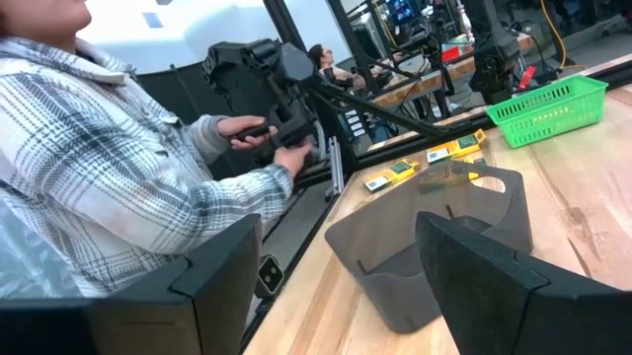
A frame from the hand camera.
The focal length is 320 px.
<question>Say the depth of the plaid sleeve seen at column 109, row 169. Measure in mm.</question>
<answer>Close to 411 millimetres.</answer>
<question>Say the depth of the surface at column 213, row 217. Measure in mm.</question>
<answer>Close to 470 millimetres.</answer>
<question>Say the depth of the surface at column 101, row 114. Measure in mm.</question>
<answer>Close to 460 millimetres.</answer>
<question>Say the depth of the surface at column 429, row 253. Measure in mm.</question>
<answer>Close to 101 millimetres.</answer>
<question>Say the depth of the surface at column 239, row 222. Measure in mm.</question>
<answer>Close to 96 millimetres.</answer>
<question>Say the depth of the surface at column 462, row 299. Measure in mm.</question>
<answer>Close to 81 millimetres.</answer>
